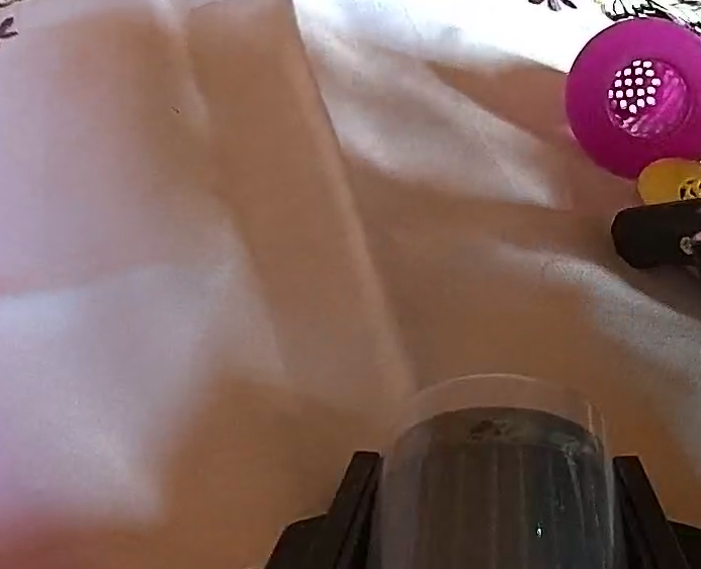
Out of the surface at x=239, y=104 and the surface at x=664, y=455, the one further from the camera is the surface at x=239, y=104.
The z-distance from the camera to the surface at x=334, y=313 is 15cm.
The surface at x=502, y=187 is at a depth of 18cm.
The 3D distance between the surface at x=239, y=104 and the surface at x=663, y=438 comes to 16cm.
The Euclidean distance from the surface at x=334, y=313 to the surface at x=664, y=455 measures 8cm.
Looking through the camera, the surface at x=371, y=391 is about 13cm away.
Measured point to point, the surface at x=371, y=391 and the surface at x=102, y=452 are 6cm apart.
